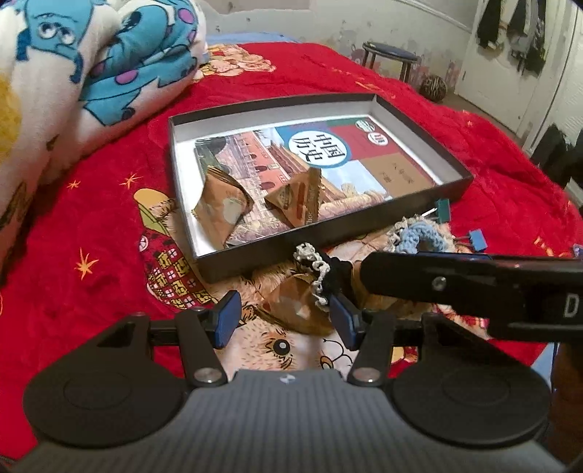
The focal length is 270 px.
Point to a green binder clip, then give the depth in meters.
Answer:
(442, 211), 0.264 meters

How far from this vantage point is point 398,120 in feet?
1.207

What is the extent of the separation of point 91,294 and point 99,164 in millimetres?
197

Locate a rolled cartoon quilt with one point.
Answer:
(73, 73)

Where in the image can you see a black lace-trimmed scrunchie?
(324, 273)

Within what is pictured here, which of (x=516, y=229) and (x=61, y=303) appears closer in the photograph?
(x=61, y=303)

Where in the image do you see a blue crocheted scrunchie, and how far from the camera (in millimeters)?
[419,237], 203 millimeters

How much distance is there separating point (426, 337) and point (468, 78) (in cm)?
325.3

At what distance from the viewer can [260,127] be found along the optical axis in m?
0.347

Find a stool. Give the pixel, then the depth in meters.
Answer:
(391,54), 1.060 meters

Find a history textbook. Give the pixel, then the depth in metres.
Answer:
(328, 156), 0.319 metres

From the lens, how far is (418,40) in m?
1.551

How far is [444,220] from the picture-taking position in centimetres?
26.7

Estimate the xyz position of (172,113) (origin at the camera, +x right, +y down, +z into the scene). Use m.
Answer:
(-0.185, -0.189, 0.377)

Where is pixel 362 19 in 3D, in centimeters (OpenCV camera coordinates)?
(45.2, -129.2, 123.4)

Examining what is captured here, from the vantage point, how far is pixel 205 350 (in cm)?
7.2

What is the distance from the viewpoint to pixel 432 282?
3.48 inches

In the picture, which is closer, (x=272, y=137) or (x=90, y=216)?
(x=90, y=216)

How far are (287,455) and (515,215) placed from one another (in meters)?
0.423

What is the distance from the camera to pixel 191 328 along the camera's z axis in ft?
0.277

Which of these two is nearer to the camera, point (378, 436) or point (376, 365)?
point (378, 436)

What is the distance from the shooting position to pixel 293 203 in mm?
236

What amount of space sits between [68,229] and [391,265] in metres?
0.287
